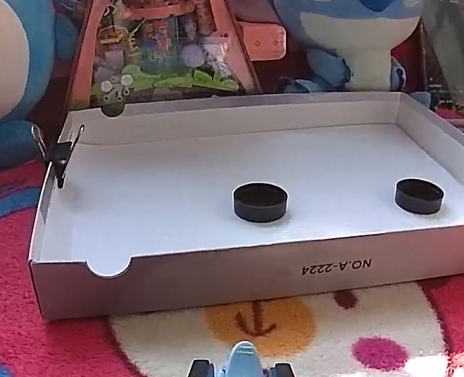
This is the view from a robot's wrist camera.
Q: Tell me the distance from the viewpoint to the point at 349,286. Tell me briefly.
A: About 26.4cm from the camera.
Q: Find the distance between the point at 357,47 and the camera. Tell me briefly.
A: About 46.2cm from the camera.
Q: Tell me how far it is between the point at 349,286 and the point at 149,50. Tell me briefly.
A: Approximately 27.8cm.
